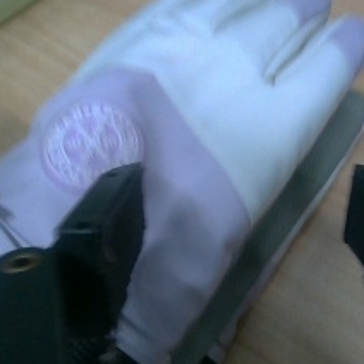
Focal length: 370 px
The round logo at (90, 146) is how far from the camera?
Around 9.6 centimetres.
I'm checking: point (224, 289) further than 30 centimetres from the camera? (yes/no)
no
Depth comparison between point (42, 67) and point (309, 42): which is farther?
Farther: point (42, 67)
Point (357, 284) or point (172, 359), which one's closer?
It's point (172, 359).
Say the depth of point (237, 127).
That's 10.1 centimetres.
What is the Euclidean distance between point (131, 150) and the round logo at (90, 146)?
Best guess: 1.0 centimetres.
